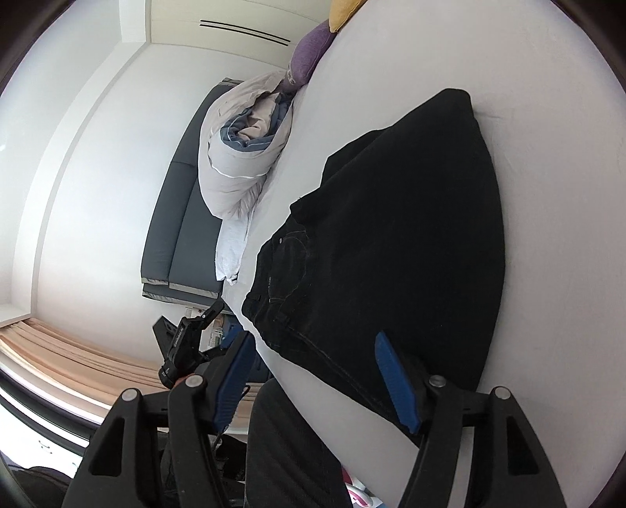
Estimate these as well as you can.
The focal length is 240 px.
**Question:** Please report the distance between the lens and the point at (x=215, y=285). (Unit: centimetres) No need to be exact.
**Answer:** around 155 centimetres

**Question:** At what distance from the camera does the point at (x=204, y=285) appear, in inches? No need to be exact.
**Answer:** around 61 inches

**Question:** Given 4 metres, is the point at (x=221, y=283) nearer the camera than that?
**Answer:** yep

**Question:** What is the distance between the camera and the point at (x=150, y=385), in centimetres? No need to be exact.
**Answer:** around 115 centimetres

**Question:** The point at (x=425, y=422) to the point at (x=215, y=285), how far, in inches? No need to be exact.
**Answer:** around 65 inches

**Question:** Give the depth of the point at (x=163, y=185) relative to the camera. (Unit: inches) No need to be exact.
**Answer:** around 57 inches

